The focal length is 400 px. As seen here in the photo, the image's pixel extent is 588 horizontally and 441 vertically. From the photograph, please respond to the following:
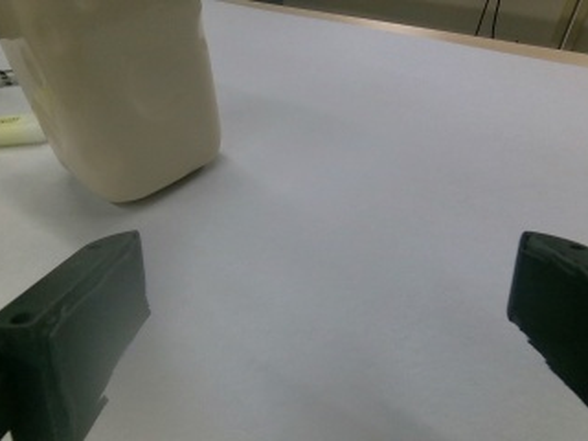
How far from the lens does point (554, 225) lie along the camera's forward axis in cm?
19.4

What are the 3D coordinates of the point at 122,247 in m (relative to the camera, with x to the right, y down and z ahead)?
(-0.035, 0.005, 0.081)

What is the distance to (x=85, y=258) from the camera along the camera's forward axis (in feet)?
0.256

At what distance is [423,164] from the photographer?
236 millimetres

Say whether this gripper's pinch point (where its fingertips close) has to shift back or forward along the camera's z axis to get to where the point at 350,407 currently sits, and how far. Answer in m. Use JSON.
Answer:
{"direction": "forward", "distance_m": 0.020}

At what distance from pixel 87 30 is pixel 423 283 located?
0.171 meters

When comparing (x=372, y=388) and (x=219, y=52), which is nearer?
(x=372, y=388)

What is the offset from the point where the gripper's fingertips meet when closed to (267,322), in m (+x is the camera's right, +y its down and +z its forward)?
(-0.018, 0.034, 0.046)

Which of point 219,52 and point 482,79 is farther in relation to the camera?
point 219,52

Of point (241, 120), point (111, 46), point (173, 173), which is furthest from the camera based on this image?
point (241, 120)

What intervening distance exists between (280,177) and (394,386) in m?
0.132

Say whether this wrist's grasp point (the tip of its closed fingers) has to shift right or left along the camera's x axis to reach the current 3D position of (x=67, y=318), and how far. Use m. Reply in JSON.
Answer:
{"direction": "left", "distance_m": 0.043}

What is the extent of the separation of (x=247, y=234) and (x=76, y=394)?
0.134 metres

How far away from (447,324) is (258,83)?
25.3cm

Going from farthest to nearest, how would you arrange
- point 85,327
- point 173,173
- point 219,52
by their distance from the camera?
point 219,52 → point 173,173 → point 85,327

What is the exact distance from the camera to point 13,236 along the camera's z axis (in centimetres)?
20.2

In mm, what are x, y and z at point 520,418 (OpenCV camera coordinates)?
(73, 63, 128)

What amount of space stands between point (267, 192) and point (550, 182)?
15.5 centimetres

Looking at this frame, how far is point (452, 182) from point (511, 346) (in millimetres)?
101

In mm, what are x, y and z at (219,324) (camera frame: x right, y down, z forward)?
(-30, 41, 158)

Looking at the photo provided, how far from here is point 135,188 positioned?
0.206 metres

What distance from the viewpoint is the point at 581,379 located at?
0.231 feet

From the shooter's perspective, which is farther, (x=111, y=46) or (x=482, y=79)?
(x=482, y=79)

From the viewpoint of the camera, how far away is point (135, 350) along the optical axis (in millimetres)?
151

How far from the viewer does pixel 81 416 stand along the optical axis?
0.216ft

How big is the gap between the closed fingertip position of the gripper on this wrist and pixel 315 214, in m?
0.095

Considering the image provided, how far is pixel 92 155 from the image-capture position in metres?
0.188
